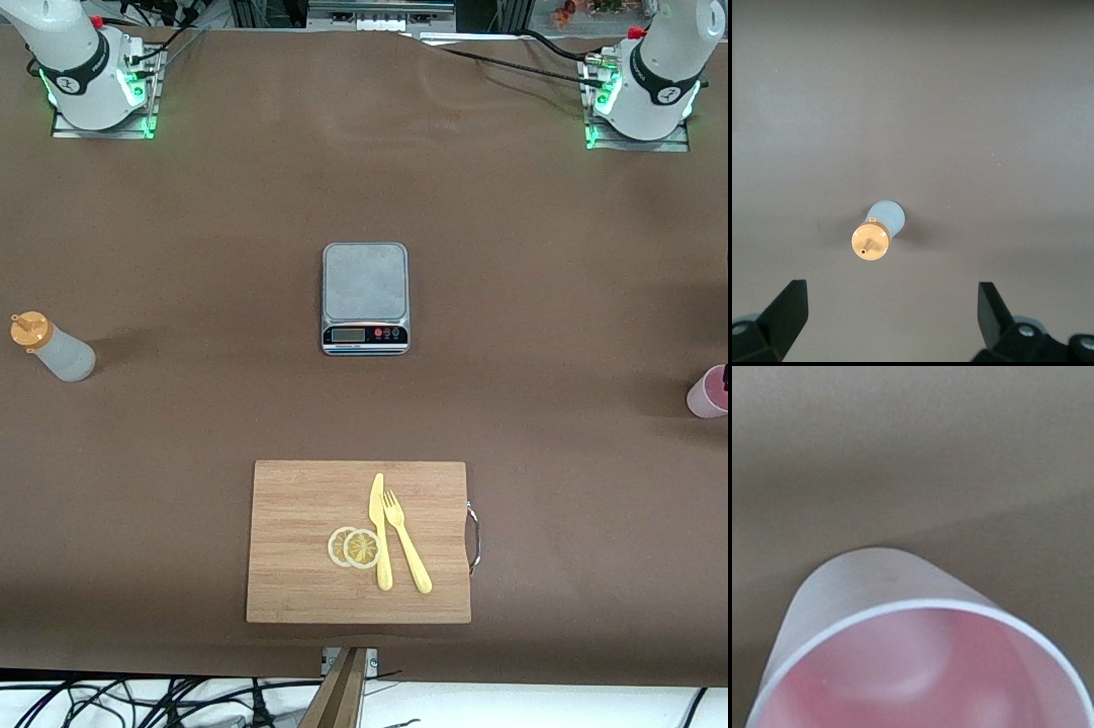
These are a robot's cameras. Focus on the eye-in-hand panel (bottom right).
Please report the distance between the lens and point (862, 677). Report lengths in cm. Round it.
22 centimetres
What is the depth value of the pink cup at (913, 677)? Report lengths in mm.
222 millimetres
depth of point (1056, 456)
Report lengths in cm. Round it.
22 centimetres
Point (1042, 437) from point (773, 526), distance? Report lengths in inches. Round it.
3 inches
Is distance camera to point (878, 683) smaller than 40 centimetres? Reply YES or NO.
YES
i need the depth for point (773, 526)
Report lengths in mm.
206 millimetres
